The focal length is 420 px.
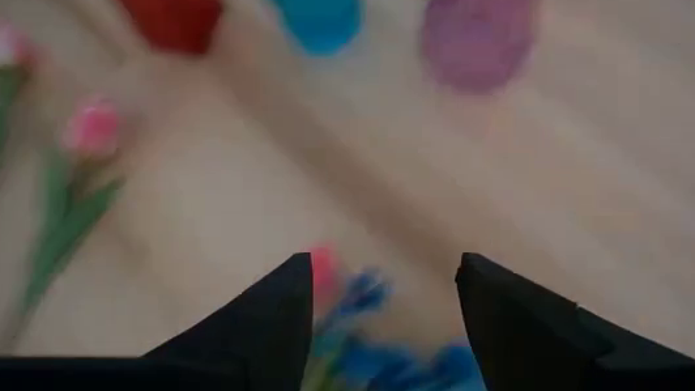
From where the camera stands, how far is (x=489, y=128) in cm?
26.2

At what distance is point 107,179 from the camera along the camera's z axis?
29.7 centimetres

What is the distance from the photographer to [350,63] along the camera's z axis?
0.290 metres

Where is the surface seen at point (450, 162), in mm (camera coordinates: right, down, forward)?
(63, -20, 260)

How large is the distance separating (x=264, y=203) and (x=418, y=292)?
0.111m

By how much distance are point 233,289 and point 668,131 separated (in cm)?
27.4

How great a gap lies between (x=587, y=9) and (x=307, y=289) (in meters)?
0.282

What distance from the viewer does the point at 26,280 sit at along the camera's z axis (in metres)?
0.288

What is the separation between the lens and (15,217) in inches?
11.93

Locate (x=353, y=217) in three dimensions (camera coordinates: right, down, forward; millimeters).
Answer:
(4, 14, 261)

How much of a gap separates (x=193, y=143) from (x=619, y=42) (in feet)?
0.933

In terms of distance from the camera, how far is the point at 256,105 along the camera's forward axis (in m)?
0.294

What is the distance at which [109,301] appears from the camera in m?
0.274

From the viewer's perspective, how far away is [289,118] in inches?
11.28

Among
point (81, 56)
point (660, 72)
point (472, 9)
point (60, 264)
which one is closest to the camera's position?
point (472, 9)

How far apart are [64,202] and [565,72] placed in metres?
0.346

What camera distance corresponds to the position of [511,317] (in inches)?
3.07

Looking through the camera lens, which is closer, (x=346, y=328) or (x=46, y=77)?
(x=346, y=328)

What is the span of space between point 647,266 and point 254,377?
24.3 cm

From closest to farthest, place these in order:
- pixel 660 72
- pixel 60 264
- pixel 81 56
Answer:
pixel 660 72 < pixel 60 264 < pixel 81 56

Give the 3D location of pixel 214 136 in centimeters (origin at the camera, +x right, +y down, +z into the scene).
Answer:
(-9.1, -4.0, 29.2)

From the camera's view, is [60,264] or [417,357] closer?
[417,357]

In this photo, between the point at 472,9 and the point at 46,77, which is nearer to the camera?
the point at 472,9
